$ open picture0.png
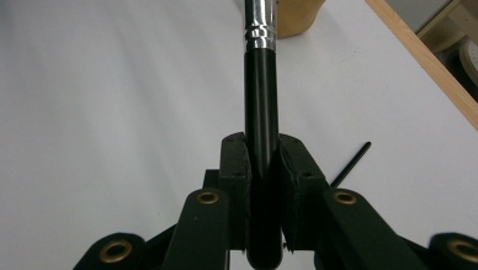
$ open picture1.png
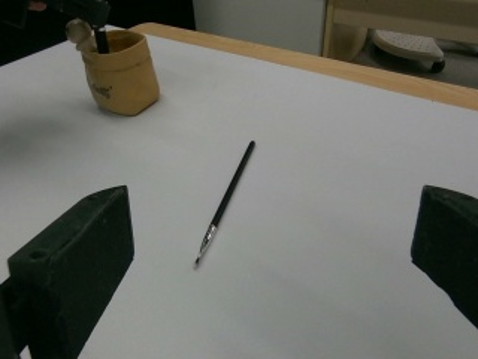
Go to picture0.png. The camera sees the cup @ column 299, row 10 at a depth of 28 centimeters.
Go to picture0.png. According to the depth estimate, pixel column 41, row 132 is 19 centimeters from the camera.
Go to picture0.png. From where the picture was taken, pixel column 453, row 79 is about 42 centimeters away.
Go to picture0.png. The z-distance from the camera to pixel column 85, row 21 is 25 centimeters.
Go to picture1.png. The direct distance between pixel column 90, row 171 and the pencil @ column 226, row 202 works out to 15 centimeters.
